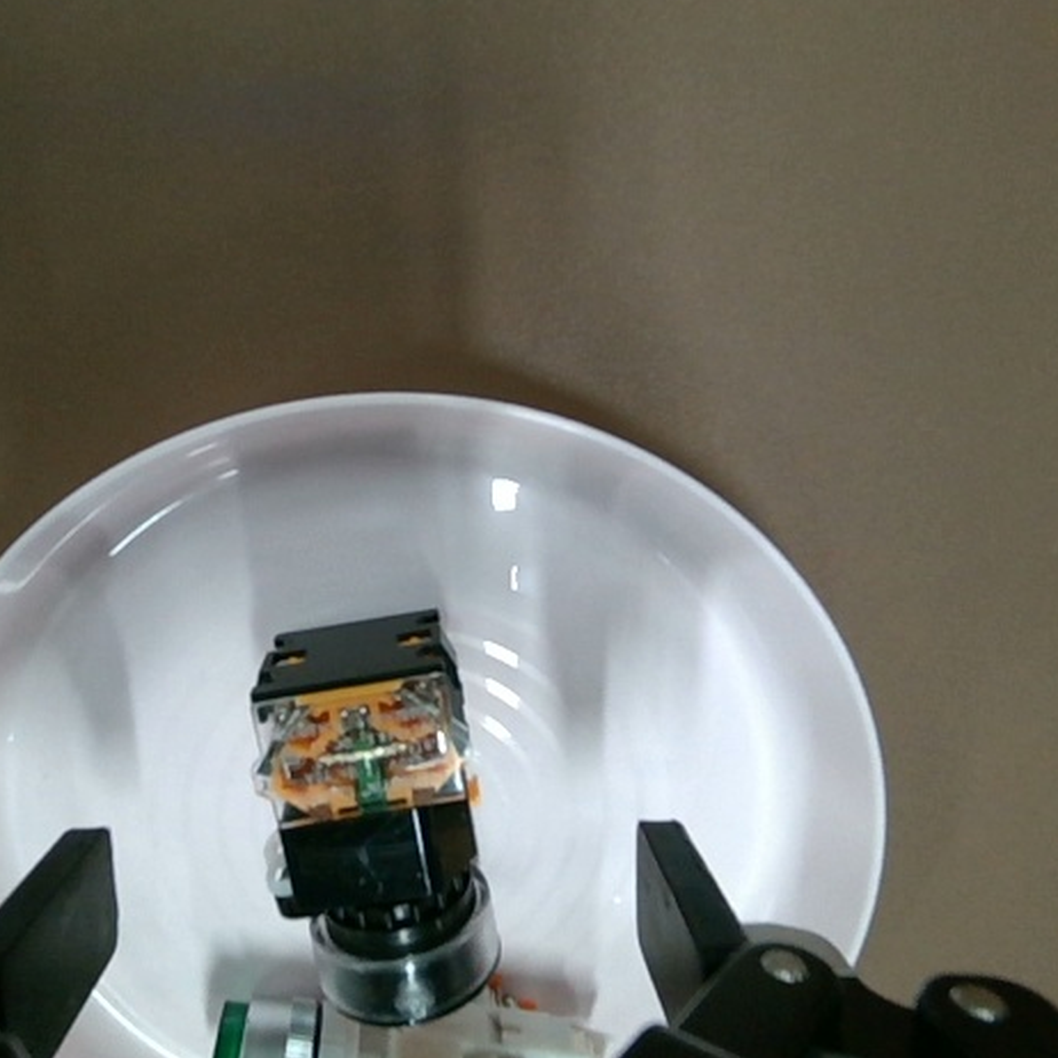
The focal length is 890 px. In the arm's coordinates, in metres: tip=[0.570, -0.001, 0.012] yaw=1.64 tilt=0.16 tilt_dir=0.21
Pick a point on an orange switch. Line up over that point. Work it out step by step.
Orange switch: pixel (365, 754)
Going straight down, the gripper lands at: (374, 839)
Gap right in the image: about 0.000 m
Gap up in the image: about 0.024 m
Image right, in the arm's axes = (cos(yaw), sin(yaw)) = (cos(1.64), sin(1.64)) = (-0.069, 0.998)
Image up, in the arm's axes = (-sin(yaw), cos(yaw)) = (-0.998, -0.069)
Move = gap right * image right + gap up * image up = 0.000 * (-0.069, 0.998) + 0.024 * (-0.998, -0.069) = (-0.024, -0.002) m
Target = tip + move = (0.570, -0.001) + (-0.024, -0.002) = (0.546, -0.003) m
Distance to move = sqrt((-0.024)^2 + (-0.002)^2) = 0.024 m
Lined up to begin with (within 0.02 m)? 0.024 >= 0.02, so no
